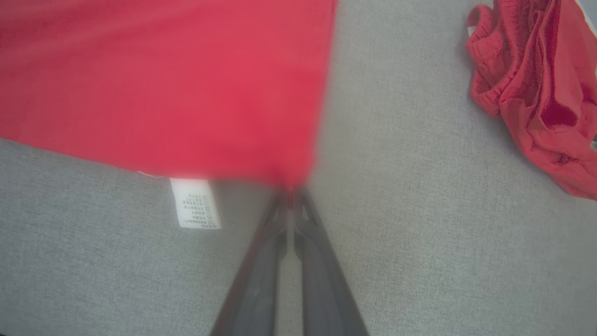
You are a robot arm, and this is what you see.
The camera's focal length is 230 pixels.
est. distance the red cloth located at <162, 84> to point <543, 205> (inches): 13
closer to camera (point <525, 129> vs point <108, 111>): point <108, 111>
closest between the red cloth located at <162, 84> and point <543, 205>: red cloth located at <162, 84>
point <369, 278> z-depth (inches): 6
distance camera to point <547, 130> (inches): 6
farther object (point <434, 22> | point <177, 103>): point <434, 22>
